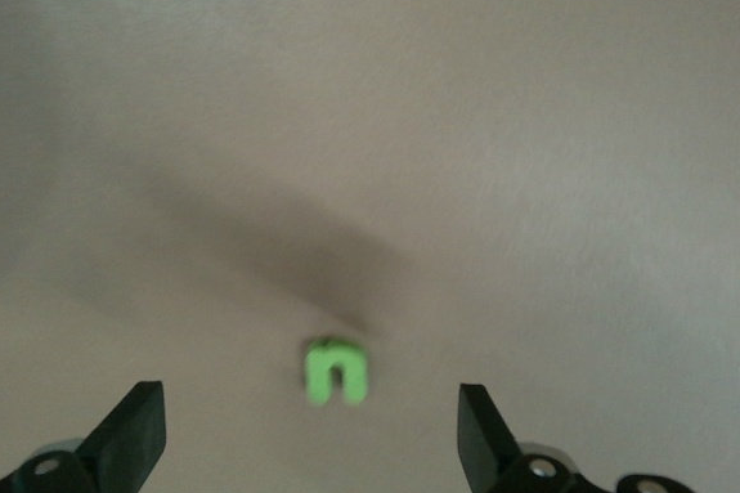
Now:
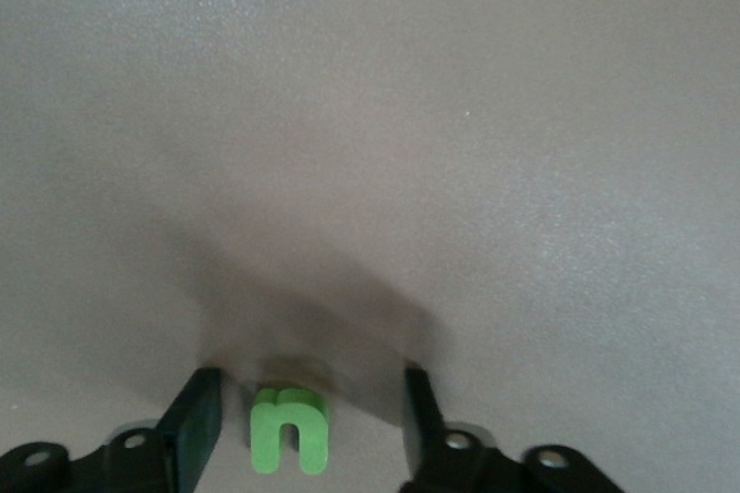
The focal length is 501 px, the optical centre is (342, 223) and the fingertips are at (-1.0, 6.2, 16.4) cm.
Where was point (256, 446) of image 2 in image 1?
[312, 384]
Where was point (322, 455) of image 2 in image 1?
[361, 388]
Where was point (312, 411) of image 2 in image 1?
[353, 355]
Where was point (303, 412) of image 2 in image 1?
[345, 357]
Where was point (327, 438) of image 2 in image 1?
[364, 375]
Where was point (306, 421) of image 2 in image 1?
[349, 363]
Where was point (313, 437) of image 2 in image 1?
[354, 375]
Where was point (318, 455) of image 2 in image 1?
[358, 388]
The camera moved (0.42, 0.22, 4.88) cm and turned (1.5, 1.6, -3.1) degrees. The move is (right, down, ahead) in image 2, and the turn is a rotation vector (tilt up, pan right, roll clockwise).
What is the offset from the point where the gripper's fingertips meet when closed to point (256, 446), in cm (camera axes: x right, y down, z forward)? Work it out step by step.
Match in image 1: (312, 384)
Lens distortion: small
Corrected for the turn = (312, 384) rotated by (-1.5, -1.6, 3.1) degrees = (288, 397)
Shift in y = 397 - 446 = -49 px
Pixels from centre = 397 - 223 = 174 px
Depth = (focal length * move down - pixels from centre * move ahead) / shift = (501 * 0.22 - 174 * 4.88) / (-49) = (110.22 - 849.12) / (-49) = -738.9 / (-49) = 15.1 cm
Right of the camera = (x - centre x) * depth / focal length = (256 - 342) * 15.1 / 501 = -2.6 cm
Down from the camera = (y - centre y) * depth / focal length = (446 - 223) * 15.1 / 501 = 6.7 cm
Offset = (right, down, depth) - fingertips = (-2.6, 6.7, 15.1) - (-1.0, 6.2, 16.4) = (-1.6, 0.5, -1.3) cm
Between the fingers? yes
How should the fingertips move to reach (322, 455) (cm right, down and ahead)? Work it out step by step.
Match in image 1: (361, 388)
Lens distortion: small
Corrected for the turn = (361, 388) rotated by (-1.5, -1.6, 3.1) degrees = (338, 403)
Shift in y = 403 - 455 = -52 px
Pixels from centre = 403 - 223 = 180 px
Depth = (focal length * move down - pixels from centre * move ahead) / shift = (501 * 0.22 - 180 * 4.88) / (-52) = (110.22 - 878.4) / (-52) = -768.18 / (-52) = 14.8 cm
Right of the camera = (x - centre x) * depth / focal length = (322 - 342) * 14.8 / 501 = -0.6 cm
Down from the camera = (y - centre y) * depth / focal length = (455 - 223) * 14.8 / 501 = 6.9 cm
Offset = (right, down, depth) - fingertips = (-0.6, 6.9, 14.8) - (-1.0, 6.2, 16.4) = (0.4, 0.7, -1.6) cm
Between the fingers? yes
